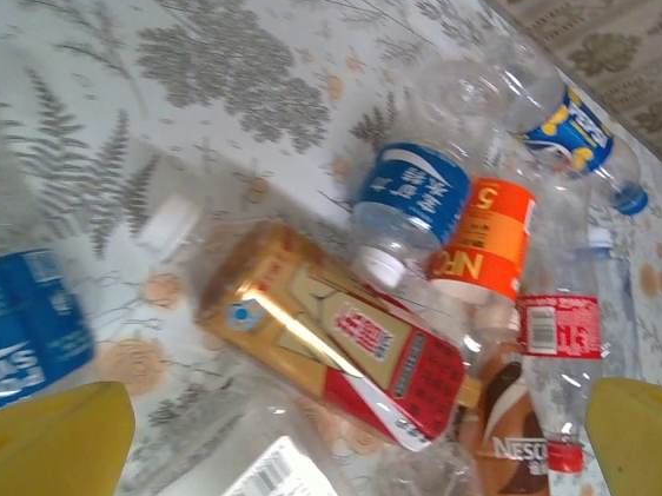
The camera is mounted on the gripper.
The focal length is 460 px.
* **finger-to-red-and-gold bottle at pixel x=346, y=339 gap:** 12.4 cm
